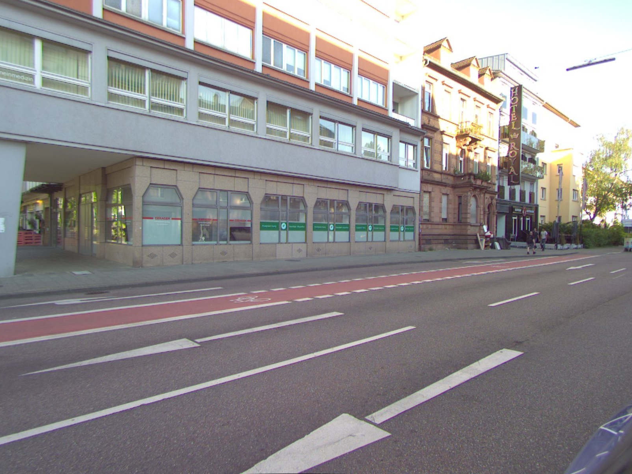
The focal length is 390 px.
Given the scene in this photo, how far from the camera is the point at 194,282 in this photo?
11877 millimetres

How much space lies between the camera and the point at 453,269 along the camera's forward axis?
16.2 metres

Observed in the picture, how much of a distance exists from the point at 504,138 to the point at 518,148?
1.87m

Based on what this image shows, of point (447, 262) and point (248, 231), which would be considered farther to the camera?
point (447, 262)

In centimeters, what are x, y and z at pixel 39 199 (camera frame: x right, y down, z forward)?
(-2151, -278, 2948)

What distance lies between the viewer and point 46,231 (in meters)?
28.9

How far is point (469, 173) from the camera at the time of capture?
30.3 metres

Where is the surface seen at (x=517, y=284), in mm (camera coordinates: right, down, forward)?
(5814, 1331, 11677)

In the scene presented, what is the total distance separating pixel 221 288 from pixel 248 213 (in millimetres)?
7657

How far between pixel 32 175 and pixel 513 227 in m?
38.8

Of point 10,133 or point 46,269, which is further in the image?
point 46,269

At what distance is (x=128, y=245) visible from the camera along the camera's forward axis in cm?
1479

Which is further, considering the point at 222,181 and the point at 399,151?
the point at 399,151

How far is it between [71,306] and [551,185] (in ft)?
168

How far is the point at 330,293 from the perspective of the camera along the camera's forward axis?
9891 mm

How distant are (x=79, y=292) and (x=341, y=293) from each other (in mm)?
6732

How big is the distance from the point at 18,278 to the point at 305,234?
1238 centimetres

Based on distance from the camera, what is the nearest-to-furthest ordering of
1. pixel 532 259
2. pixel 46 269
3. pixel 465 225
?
1. pixel 46 269
2. pixel 532 259
3. pixel 465 225

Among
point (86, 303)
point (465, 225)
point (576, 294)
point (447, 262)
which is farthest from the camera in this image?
point (465, 225)

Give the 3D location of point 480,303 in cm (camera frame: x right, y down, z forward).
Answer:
(348, 137, 853)

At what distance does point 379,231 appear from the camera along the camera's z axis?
24517 mm

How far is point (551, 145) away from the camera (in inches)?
1831

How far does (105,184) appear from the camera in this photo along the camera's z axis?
55.2ft
